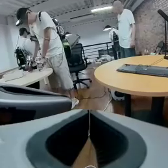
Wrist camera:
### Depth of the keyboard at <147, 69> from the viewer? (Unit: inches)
24.6 in

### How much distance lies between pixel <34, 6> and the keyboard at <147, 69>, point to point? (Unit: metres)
4.339 m

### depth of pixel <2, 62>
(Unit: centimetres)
316.3 cm

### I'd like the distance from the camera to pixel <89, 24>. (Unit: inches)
171.9 in

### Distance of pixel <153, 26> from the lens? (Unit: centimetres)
243.0 cm

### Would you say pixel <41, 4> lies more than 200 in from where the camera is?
no

